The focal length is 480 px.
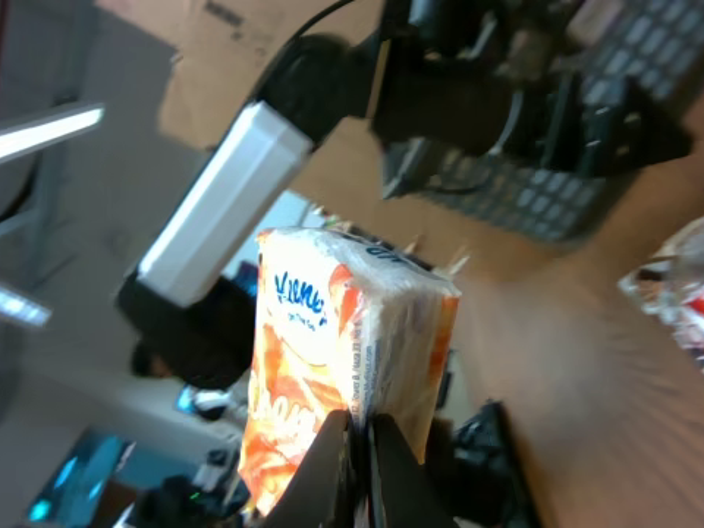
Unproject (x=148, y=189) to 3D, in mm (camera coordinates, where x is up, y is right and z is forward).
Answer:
(507, -1387, 3291)

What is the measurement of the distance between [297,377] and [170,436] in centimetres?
463.5

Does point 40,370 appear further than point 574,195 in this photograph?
Yes

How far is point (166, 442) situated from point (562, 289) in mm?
4358

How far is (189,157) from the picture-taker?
3199 millimetres

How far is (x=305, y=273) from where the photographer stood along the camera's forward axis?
10.6 centimetres

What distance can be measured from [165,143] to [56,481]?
2869 mm

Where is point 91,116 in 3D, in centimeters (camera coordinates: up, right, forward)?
(89.9, -158.3, 292.8)

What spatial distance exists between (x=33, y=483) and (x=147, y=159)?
275.9 cm

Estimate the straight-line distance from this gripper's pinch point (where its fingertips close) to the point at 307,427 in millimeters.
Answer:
21

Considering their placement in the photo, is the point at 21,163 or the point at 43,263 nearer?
the point at 21,163

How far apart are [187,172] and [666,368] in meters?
3.22

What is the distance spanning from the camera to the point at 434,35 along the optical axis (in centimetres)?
30.5

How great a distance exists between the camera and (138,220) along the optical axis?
3.38 meters

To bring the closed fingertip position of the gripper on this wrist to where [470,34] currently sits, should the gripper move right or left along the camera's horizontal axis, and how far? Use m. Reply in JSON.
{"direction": "right", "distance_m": 0.075}

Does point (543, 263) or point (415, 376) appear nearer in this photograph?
point (415, 376)

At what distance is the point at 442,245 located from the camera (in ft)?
3.33

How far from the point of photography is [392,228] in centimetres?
99.5

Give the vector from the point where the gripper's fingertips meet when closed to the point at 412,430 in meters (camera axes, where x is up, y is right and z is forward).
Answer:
(-0.002, 0.010, 0.008)

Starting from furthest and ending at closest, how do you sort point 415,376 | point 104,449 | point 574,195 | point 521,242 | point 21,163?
point 104,449 > point 21,163 > point 521,242 > point 574,195 > point 415,376

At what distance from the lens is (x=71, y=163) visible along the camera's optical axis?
3.19 m

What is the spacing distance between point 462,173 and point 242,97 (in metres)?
0.50

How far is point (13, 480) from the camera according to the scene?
3779 millimetres

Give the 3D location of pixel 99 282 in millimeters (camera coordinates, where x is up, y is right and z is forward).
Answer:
(-136, -1871, 3573)

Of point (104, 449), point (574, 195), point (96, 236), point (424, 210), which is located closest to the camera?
point (574, 195)

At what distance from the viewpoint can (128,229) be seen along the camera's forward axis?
3.40 m

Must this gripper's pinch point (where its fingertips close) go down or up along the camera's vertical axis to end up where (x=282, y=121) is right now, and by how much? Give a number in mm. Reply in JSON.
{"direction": "up", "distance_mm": 133}
